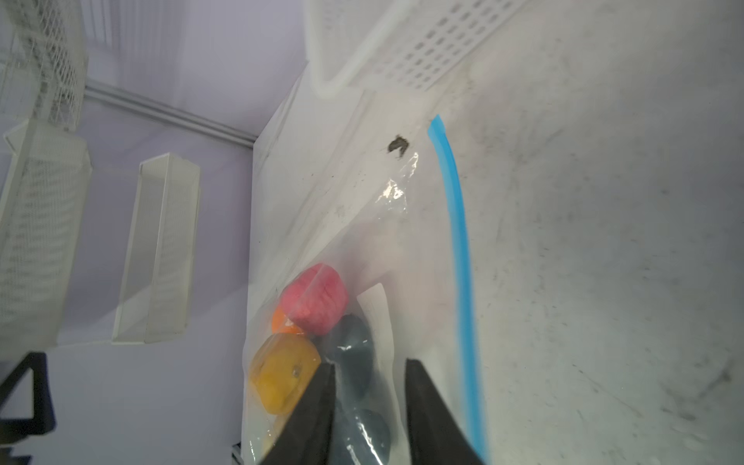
Input: How much reach is still needed along the approach axis to get level with the light blue zipper strip located at (462, 257) (inches)?
Output: 4.7 in
Input: Gripper needs to go left or right to reach the light blue zipper strip located at (462, 257)?
Output: Right
